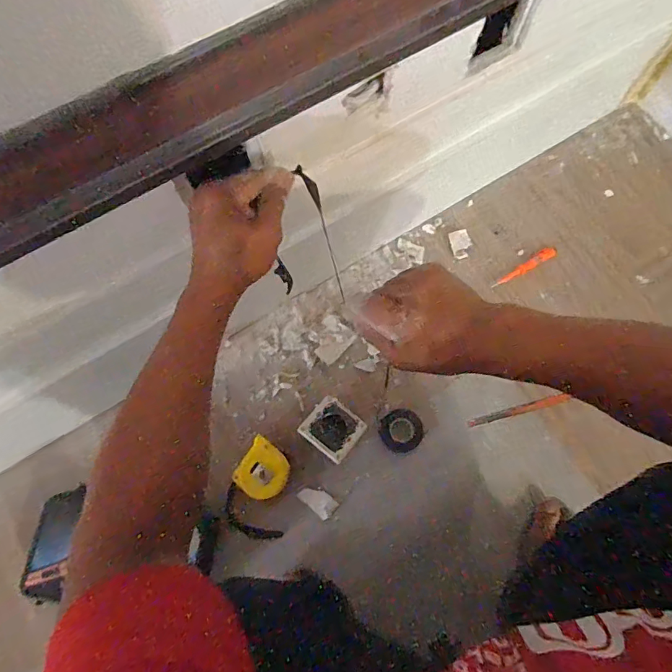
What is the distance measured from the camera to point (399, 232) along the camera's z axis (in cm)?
81.2

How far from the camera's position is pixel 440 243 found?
80.3cm

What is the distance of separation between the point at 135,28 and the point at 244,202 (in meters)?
0.209

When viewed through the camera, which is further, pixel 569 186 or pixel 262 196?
pixel 569 186

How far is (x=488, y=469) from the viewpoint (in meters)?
0.700

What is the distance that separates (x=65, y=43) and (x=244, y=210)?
0.209 meters

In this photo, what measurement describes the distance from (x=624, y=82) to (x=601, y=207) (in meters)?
0.221

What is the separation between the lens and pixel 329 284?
2.623 feet

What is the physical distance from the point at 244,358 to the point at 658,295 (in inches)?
28.23

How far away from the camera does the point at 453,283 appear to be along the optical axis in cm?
37.3

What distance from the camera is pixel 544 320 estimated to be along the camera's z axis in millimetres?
382

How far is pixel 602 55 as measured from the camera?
2.555 ft

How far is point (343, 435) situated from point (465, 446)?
194mm

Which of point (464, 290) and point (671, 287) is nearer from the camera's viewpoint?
point (464, 290)

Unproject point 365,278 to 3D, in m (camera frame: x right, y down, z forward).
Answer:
(0.053, -0.102, 0.798)

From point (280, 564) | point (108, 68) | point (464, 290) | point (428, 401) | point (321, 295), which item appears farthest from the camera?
point (321, 295)

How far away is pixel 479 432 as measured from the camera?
2.339 ft

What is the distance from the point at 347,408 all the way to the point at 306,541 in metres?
0.205

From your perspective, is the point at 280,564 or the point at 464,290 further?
the point at 280,564

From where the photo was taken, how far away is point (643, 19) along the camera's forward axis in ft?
2.409

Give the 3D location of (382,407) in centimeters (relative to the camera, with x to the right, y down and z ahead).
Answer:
(7.5, 11.5, 72.4)

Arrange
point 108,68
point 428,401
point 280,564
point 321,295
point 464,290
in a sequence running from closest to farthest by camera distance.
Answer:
point 464,290
point 108,68
point 280,564
point 428,401
point 321,295

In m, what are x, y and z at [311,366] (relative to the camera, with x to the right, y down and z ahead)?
(-0.041, 0.051, 0.753)
